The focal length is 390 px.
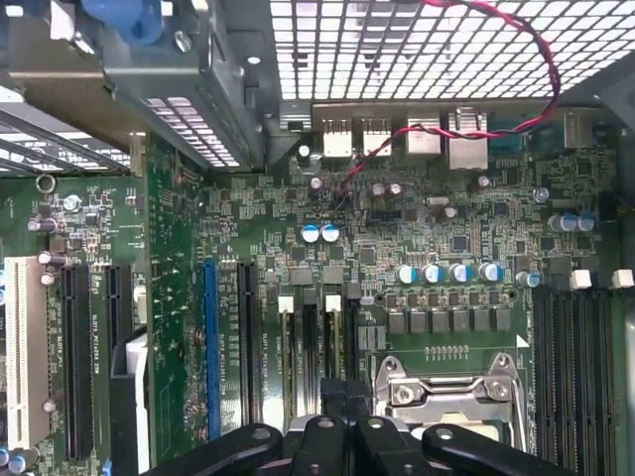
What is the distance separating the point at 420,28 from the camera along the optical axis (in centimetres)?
10.4

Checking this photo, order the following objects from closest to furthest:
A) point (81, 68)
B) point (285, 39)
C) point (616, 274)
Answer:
point (81, 68) < point (285, 39) < point (616, 274)

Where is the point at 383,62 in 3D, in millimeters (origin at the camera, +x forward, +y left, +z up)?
(125, -22, 58)

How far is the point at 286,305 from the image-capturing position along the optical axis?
172mm

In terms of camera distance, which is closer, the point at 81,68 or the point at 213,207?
the point at 81,68

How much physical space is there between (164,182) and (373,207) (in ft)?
0.324

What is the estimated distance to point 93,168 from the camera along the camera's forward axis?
180 mm

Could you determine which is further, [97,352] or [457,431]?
[97,352]

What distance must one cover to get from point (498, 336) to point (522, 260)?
0.129 ft

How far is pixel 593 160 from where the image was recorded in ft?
0.645

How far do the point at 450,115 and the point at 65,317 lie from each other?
0.193 m

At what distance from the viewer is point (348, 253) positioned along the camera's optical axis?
19.2 cm

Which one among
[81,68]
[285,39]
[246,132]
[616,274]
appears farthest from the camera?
[616,274]

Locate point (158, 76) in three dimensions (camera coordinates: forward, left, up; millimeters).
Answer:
(84, 34, 36)

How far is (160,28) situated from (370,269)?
0.140 m

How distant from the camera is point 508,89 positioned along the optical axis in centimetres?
14.9

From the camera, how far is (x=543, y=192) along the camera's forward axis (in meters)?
0.193

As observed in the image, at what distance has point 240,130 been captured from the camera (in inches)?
5.07

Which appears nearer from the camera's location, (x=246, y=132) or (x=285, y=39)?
(x=285, y=39)

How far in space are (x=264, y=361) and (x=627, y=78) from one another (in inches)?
7.22

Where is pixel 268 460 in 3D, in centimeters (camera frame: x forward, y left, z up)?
(8.9, 1.1, -4.9)

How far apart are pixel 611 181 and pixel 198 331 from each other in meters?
0.213

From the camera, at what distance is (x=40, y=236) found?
0.187m
